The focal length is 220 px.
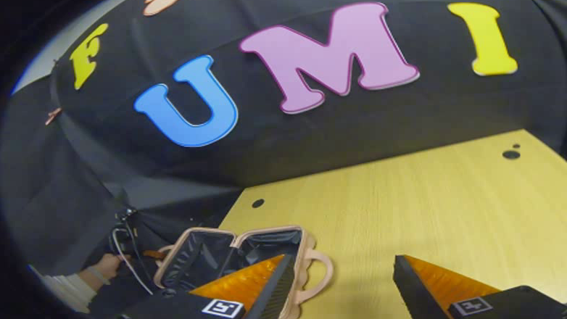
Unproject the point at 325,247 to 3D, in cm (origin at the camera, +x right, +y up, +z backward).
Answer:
(9.6, -24.6, -49.6)

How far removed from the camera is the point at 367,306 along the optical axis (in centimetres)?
29.9

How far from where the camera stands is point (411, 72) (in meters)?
0.451

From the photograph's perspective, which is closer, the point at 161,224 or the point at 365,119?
the point at 365,119

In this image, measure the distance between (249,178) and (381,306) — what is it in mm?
696

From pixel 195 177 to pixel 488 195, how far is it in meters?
0.970

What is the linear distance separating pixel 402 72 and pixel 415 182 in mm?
355

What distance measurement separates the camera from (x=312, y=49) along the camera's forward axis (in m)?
0.480

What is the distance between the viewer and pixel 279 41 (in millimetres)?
480

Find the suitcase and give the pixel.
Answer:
[233, 252]

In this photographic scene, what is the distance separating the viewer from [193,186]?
2.705ft

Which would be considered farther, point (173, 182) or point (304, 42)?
point (173, 182)

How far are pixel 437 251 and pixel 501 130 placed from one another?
1.840 ft

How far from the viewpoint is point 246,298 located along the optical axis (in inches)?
3.38

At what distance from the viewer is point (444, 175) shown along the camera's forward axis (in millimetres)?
497

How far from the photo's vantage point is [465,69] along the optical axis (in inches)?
14.93

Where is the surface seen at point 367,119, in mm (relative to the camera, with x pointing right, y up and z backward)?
(233, 134, -591)
